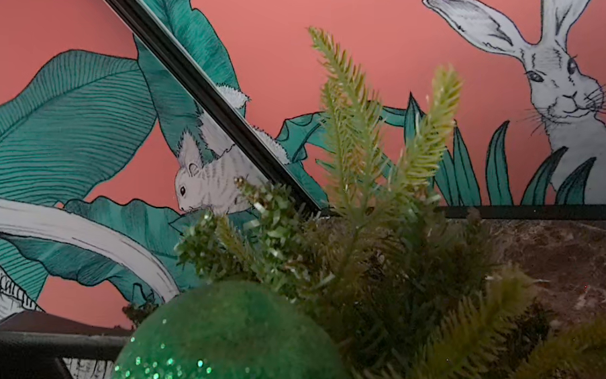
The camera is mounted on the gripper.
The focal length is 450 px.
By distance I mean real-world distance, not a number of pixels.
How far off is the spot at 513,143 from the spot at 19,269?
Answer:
about 67.6 cm
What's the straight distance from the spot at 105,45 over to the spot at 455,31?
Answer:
about 53.9 cm
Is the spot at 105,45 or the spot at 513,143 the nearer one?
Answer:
the spot at 513,143
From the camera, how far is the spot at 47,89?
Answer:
about 64.8 cm
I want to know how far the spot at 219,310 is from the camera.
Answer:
about 10.0 cm
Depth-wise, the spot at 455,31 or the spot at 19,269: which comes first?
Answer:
the spot at 455,31
